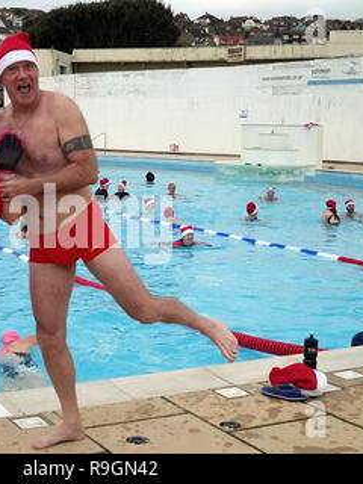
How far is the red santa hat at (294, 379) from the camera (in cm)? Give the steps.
Opposite edges: (269, 371), (327, 385)
Actual size ~ 35.1 cm
Size in the image = sqrt((327 - 269)**2 + (385 - 371)**2) = 60 px
Focal length ~ 810 px
Depth = focal length * actual size / size in the image = 810 * 35.1 / 60 = 473.9 cm
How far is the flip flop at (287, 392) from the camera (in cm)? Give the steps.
Opposite edges: (261, 388), (308, 397)
Actual size ~ 27.9 cm
Size in the image = sqrt((308 - 261)**2 + (397 - 388)**2) = 48 px
Depth = focal length * actual size / size in the image = 810 * 27.9 / 48 = 470.8 cm
